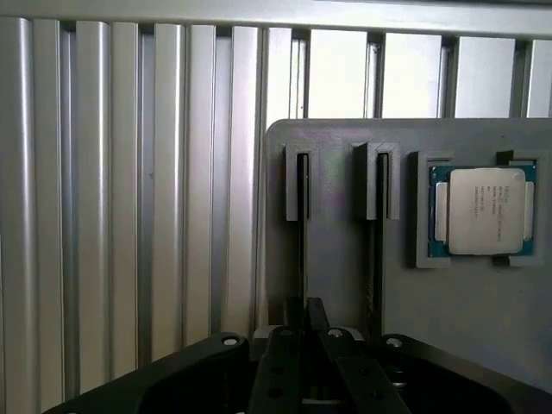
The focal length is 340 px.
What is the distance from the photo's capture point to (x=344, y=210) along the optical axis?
0.173 metres

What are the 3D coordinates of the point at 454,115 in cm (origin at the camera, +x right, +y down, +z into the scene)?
(9.5, -5.1, 18.0)

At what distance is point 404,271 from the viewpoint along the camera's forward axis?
17.6 centimetres

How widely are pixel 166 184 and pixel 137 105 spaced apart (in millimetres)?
44

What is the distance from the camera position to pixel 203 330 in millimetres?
183

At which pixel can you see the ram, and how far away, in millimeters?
(302, 224), 155 millimeters

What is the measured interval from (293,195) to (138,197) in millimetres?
85

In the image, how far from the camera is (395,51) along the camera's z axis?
178mm

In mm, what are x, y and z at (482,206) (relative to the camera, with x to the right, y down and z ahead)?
(99, -2, 161)

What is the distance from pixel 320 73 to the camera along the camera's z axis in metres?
0.178

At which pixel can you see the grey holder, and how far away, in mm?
[483, 328], 178 mm

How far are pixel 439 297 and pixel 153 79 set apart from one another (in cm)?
18.9

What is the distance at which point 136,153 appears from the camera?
0.178 m

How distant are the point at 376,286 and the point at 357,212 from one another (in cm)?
3.7

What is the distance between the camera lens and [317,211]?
17.3cm

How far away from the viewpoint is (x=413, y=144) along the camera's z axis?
0.173 metres
